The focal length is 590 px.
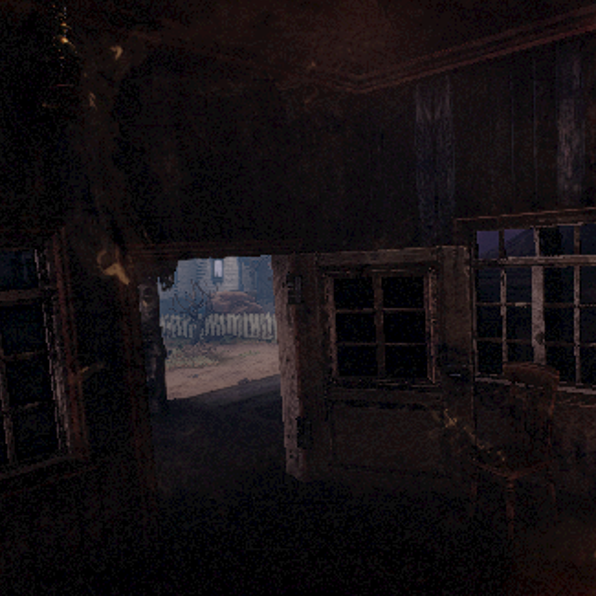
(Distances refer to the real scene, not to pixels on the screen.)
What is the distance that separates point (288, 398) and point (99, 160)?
2690mm

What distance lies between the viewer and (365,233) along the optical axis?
20.5 ft

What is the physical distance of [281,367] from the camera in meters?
5.71

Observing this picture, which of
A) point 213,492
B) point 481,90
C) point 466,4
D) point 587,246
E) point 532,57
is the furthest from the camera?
point 587,246

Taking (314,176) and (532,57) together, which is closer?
(532,57)

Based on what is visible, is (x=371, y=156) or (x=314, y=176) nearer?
(x=314, y=176)

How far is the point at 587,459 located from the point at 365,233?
3106 millimetres

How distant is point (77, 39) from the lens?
165 inches

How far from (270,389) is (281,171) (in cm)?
501

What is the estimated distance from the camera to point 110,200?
4355mm

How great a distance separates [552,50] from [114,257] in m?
3.79

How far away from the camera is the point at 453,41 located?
5.05 m

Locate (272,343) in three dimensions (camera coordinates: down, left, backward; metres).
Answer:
(1.65, 0.81, -21.14)

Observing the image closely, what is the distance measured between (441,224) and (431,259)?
879 millimetres

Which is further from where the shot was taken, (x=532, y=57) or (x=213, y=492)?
(x=213, y=492)

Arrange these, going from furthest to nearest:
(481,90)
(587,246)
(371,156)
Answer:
(587,246) → (371,156) → (481,90)

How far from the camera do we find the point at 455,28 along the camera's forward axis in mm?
4758

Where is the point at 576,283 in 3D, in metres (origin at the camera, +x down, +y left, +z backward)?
(-0.12, -2.34, -4.66)

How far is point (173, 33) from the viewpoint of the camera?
4.62m

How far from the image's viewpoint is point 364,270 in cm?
512

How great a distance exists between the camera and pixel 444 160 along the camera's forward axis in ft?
17.9

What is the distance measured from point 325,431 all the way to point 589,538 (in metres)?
2.42

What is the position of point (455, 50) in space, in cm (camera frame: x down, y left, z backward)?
(-221, -143, -518)
